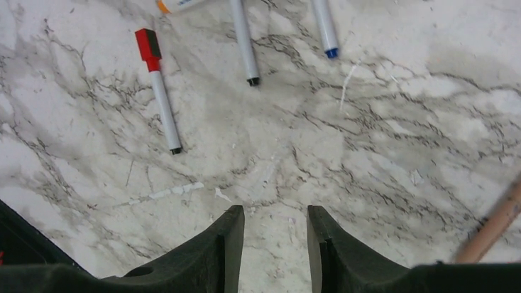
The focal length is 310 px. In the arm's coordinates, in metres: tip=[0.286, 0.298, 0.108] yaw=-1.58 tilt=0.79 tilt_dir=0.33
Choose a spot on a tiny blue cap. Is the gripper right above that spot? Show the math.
Tiny blue cap: pixel (333, 52)
Where the gripper would land: (319, 179)
Offset right in the image ≈ 0.011 m
Offset up in the image ≈ 0.090 m
Image right, in the arm's axes = (cos(yaw), sin(yaw)) = (cos(-1.58), sin(-1.58)) = (-0.009, -1.000)
Image up, in the arm's axes = (-sin(yaw), cos(yaw)) = (1.000, -0.009)
Move = offset right × image right + offset up × image up = 0.011 × (-0.009, -1.000) + 0.090 × (1.000, -0.009) = (0.090, -0.012) m
New position = tip + move = (0.286, 0.298) + (0.090, -0.012) = (0.376, 0.286) m
Distance to move = √(0.090² + (-0.012)²) = 0.091 m
Lined up (within 0.02 m)? 0.091 ≥ 0.02, so no
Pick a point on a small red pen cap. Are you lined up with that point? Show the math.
Small red pen cap: pixel (145, 35)
Where the gripper would land: (319, 179)
Offset right in the image ≈ -0.142 m
Offset up in the image ≈ 0.115 m
Image right, in the arm's axes = (cos(yaw), sin(yaw)) = (cos(-1.58), sin(-1.58)) = (-0.009, -1.000)
Image up, in the arm's axes = (-sin(yaw), cos(yaw)) = (1.000, -0.009)
Move = offset right × image right + offset up × image up = -0.142 × (-0.009, -1.000) + 0.115 × (1.000, -0.009) = (0.116, 0.141) m
New position = tip + move = (0.286, 0.298) + (0.116, 0.141) = (0.402, 0.439) m
Distance to move = √(0.116² + 0.141²) = 0.183 m
Lined up (within 0.02 m)? 0.183 ≥ 0.02, so no
